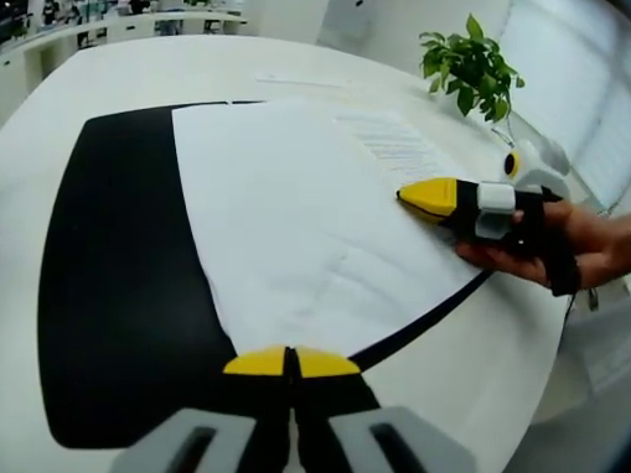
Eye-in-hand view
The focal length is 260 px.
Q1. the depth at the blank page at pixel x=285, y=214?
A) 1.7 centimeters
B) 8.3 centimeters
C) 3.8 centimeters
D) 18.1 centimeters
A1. D)

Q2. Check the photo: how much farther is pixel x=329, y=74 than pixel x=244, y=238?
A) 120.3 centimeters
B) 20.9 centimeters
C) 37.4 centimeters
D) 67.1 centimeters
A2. C)

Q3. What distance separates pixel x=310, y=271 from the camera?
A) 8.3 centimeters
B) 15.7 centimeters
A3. B)

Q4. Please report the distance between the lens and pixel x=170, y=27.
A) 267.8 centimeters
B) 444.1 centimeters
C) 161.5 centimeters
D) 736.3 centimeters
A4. A)

